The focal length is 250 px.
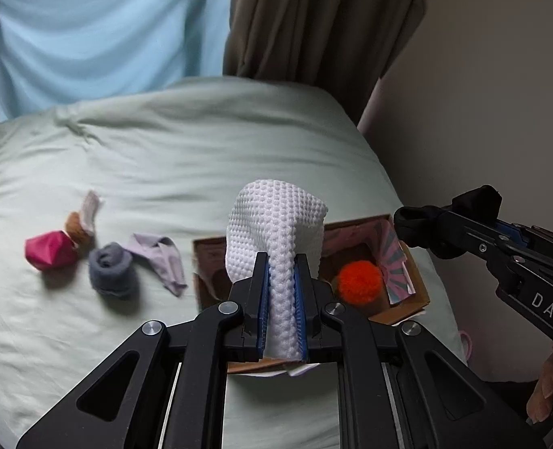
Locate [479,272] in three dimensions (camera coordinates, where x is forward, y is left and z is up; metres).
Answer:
(0.480, -0.522, -0.142)

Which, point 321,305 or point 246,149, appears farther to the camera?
point 246,149

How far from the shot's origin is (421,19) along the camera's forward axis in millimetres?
458

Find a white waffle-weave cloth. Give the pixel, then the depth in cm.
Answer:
(277, 225), 12.3 cm

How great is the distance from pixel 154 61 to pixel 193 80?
31.2 centimetres

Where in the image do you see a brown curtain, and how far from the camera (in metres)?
(322,15), 0.546 metres

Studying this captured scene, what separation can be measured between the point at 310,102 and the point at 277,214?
615 millimetres

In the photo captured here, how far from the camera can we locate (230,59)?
0.631 m

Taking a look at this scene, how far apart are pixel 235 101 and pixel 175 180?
26.4 centimetres

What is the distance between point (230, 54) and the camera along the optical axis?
2.016ft

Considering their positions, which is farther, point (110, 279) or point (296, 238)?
point (110, 279)

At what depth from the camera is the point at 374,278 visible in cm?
36.5

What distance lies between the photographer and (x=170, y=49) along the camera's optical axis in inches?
26.65

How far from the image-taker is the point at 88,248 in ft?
1.187

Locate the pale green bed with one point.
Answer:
(184, 161)

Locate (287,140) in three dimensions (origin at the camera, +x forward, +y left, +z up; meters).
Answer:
(0.577, -0.027, 0.202)

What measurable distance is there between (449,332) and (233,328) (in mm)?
528

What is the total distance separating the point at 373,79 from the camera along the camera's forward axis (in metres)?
0.702

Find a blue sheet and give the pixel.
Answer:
[91, 28]

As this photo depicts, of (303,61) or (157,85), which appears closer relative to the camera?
(303,61)

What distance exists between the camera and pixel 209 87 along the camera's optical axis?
569 mm
